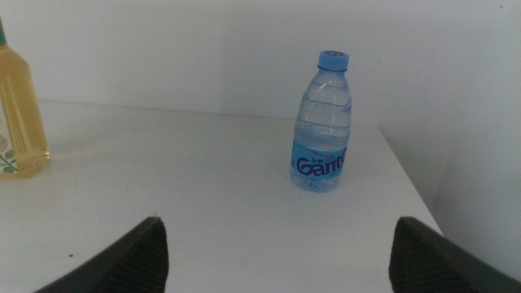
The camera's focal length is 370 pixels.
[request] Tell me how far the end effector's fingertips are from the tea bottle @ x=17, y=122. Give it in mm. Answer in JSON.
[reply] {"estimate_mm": 390}
